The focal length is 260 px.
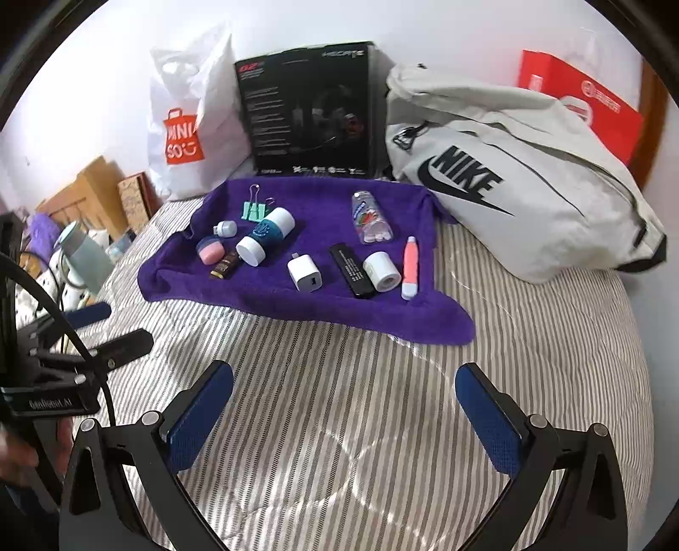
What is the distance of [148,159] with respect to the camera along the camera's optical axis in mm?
366

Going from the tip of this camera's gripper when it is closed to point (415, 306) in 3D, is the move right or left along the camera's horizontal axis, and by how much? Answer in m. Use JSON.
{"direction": "right", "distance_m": 0.058}

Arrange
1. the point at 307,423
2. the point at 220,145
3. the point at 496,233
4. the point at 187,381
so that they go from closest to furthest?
1. the point at 307,423
2. the point at 187,381
3. the point at 496,233
4. the point at 220,145

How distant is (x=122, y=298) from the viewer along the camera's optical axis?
0.952 feet

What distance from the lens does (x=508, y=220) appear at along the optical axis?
234mm

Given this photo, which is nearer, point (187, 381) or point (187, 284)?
point (187, 381)

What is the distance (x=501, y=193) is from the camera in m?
0.227

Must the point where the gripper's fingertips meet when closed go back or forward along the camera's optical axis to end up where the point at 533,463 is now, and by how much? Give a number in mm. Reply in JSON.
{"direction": "back", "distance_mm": 84}

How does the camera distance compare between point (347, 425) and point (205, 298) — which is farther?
point (205, 298)

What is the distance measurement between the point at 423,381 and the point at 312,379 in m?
0.097

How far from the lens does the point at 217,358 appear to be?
233mm

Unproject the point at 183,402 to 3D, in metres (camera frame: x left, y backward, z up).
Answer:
(0.057, -0.073, -0.040)

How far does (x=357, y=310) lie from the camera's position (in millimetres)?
222

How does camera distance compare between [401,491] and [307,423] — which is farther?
[307,423]

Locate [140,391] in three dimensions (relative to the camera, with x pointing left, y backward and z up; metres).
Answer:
(0.225, -0.205, -0.114)

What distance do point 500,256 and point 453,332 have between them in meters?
0.126

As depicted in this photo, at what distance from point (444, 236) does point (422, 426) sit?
23.2cm

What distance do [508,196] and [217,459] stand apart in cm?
37.6

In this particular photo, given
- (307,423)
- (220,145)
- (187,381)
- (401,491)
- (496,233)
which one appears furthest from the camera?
(220,145)

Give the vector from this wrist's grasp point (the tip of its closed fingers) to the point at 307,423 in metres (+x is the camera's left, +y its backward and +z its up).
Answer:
(0.032, -0.064, -0.075)

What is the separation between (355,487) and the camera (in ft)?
0.515

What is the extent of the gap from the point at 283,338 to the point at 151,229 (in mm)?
374

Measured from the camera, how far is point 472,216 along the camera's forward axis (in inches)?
10.76

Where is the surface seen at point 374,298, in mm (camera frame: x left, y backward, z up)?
(-29, -258, -10)

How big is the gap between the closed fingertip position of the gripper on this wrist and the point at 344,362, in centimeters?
10.0

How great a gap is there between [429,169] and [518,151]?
12.0 cm

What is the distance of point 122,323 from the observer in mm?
263
